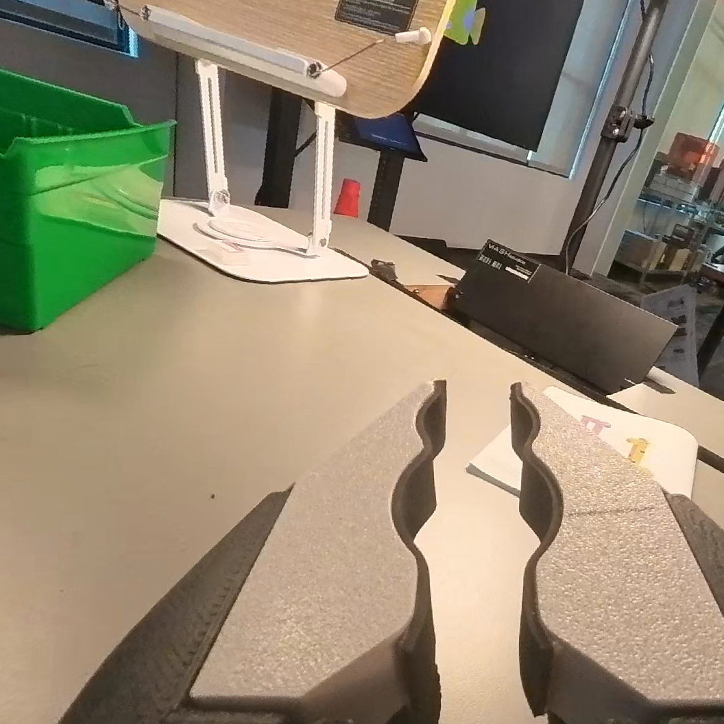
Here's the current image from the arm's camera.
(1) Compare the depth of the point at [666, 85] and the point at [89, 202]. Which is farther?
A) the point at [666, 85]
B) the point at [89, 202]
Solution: A) the point at [666, 85]
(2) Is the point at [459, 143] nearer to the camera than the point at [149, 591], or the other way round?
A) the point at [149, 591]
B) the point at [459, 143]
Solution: A) the point at [149, 591]
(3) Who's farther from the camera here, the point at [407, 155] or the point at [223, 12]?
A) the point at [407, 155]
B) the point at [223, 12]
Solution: A) the point at [407, 155]
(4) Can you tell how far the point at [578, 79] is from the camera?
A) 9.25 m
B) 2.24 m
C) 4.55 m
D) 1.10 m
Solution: C) 4.55 m
